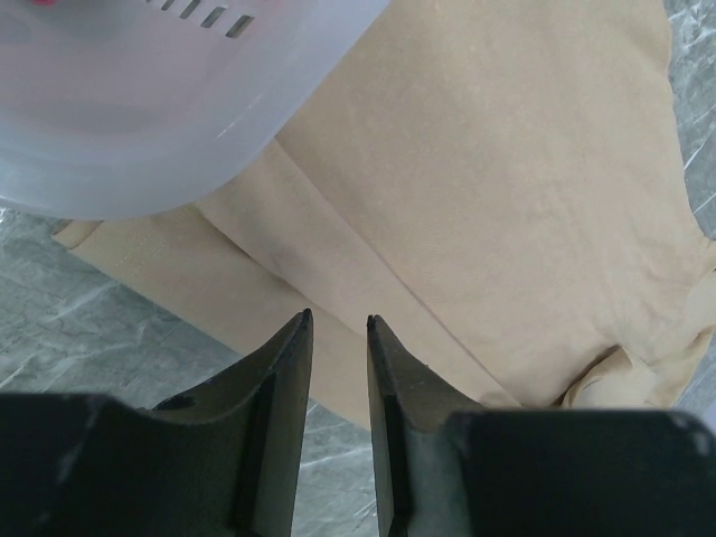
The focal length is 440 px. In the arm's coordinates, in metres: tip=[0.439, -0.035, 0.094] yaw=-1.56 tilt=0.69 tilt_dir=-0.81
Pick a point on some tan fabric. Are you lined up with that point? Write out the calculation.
Tan fabric: pixel (473, 187)
Going straight down, the gripper lands at: (260, 247)
Offset right in the image: about 0.132 m
Offset up in the image: about 0.016 m
Image right, in the arm's axes = (cos(yaw), sin(yaw)) = (cos(-1.56), sin(-1.56)) = (0.011, -1.000)
Image up, in the arm's axes = (-sin(yaw), cos(yaw)) = (1.000, 0.011)
Move = offset right * image right + offset up * image up = 0.132 * (0.011, -1.000) + 0.016 * (1.000, 0.011) = (0.017, -0.132) m
Goal = tip + move = (0.439, -0.035) + (0.017, -0.132) = (0.456, -0.167) m
Length of the move = sqrt(0.017^2 + (-0.132)^2) = 0.133 m
Lined up (within 0.02 m)? 0.133 >= 0.02, so no
